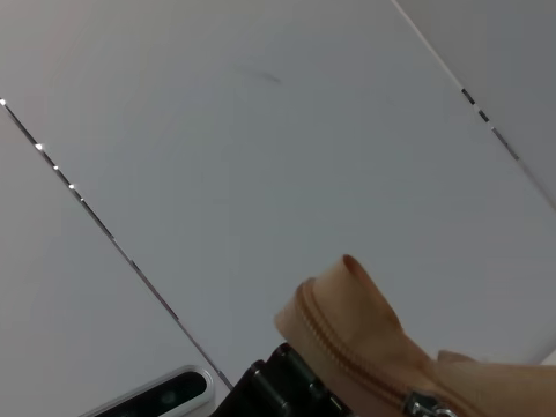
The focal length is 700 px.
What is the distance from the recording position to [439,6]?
767mm

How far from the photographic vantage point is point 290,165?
764 millimetres

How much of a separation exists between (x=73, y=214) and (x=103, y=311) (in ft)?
0.343

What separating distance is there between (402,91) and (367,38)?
0.235 feet

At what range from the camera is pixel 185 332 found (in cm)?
73.4

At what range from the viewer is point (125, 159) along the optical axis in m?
0.732

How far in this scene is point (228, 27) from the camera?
76.0 centimetres

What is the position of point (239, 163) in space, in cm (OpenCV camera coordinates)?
(-4.1, -4.9, 75.4)

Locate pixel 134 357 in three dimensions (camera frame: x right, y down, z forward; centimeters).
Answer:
(-14.8, 15.4, 72.1)

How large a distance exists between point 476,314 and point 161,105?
42.0 centimetres

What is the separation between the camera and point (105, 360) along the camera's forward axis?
715 millimetres

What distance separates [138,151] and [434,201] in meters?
0.332

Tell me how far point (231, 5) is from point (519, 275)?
17.44 inches

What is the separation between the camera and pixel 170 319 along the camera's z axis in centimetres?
73.1

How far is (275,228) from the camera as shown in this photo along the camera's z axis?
757 mm

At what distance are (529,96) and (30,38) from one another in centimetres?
52.5

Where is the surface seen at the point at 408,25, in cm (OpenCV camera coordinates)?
(14.7, -20.6, 79.9)

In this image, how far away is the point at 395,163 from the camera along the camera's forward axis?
0.786 metres
